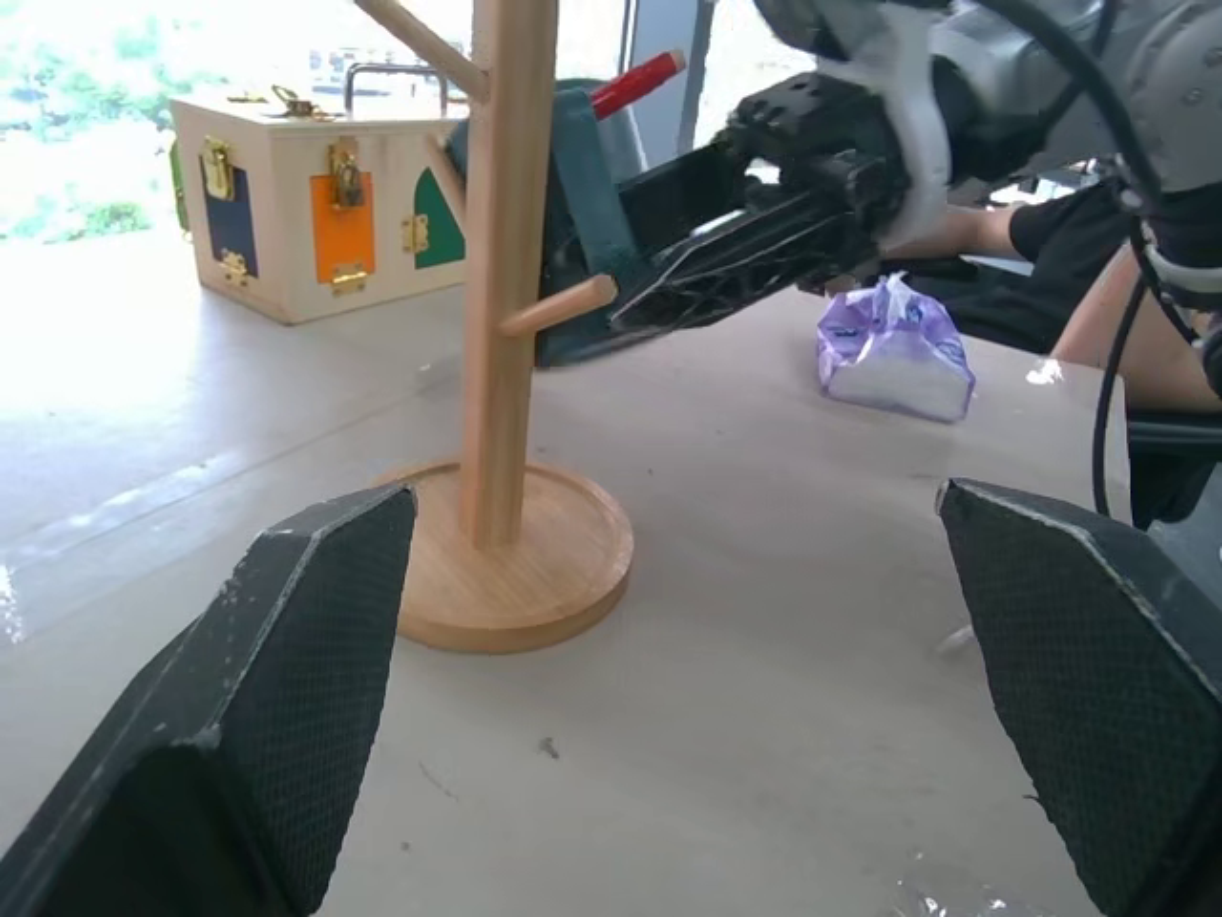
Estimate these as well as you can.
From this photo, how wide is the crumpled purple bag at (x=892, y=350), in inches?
approx. 4.0 inches
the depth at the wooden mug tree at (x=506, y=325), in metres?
approx. 0.246 metres
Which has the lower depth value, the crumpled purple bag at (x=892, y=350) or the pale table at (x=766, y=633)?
the pale table
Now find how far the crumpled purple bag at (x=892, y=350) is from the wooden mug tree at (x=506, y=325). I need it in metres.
approx. 0.316 metres
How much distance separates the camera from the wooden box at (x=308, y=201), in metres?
approx. 0.477 metres
